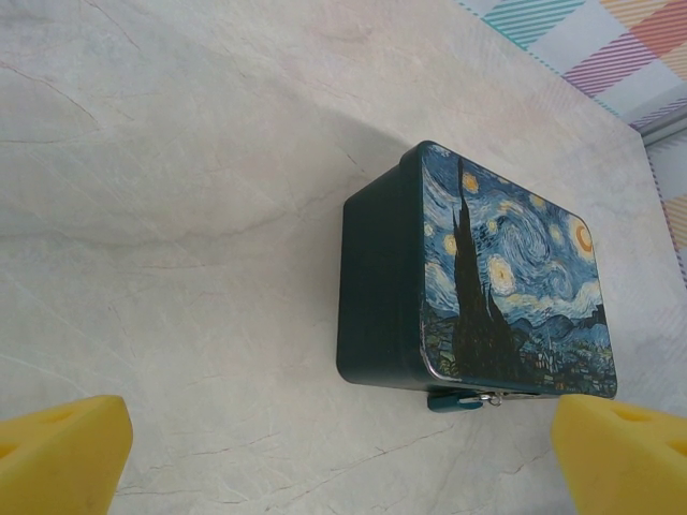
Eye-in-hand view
Estimate the distance between the camera and the padlock at <456, 402>.
Around 25.6 centimeters.
Depth of the spot at <311, 199> from the viewer?
About 27.1 centimeters from the camera.
How far into the scene is the spot at <503, 383>, counting from the camera?
The depth is 20.9 centimeters.
The spot at <555, 475> closer than the spot at <608, 202>?
yes
How much distance separates the camera from the spot at <147, 241>?
Roughly 20.7 centimeters from the viewpoint.
Does the spot at <122, 315> fall at a range of less than 44 centimeters from the camera?
yes
Between the spot at <311, 199> and the padlock at <456, 402>, what's the distance?
Around 15.5 centimeters, point to point.
